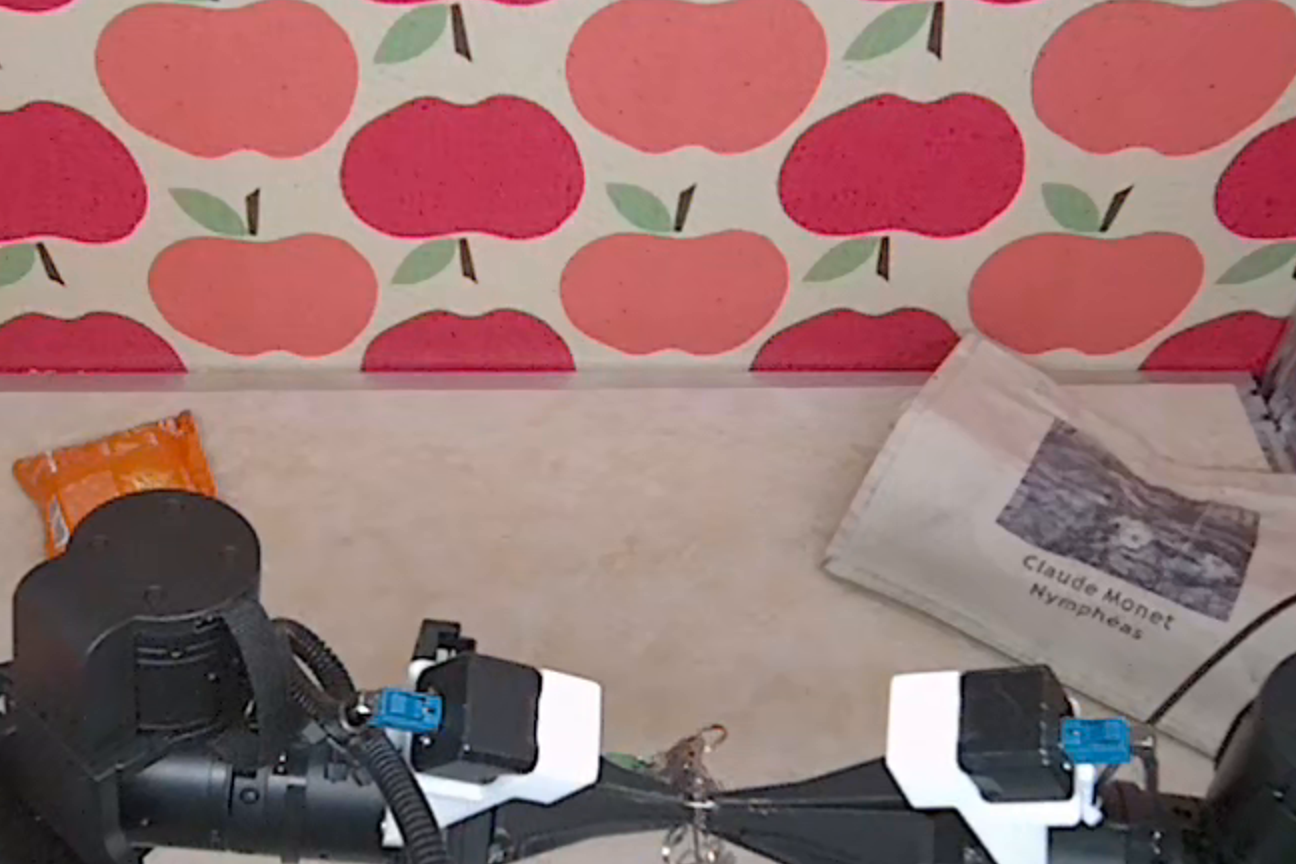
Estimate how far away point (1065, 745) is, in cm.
40.8
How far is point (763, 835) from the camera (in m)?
0.51
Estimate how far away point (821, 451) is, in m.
1.20
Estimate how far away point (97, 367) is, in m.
1.28
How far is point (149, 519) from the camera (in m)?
0.45
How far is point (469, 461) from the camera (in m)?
1.19
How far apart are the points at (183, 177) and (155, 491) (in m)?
0.75
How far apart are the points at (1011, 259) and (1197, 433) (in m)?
0.21
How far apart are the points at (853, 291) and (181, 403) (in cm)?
56.7
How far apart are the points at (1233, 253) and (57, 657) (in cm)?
107.5
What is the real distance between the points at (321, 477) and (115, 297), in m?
0.23
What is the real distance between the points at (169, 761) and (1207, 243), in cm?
102.1
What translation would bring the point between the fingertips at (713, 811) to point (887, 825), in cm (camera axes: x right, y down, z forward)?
5.1, -0.3, -4.0
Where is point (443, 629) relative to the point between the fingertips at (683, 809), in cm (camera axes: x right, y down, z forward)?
-8.3, -6.5, -1.9
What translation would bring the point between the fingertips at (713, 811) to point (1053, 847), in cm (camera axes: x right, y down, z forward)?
10.1, 0.2, -5.0
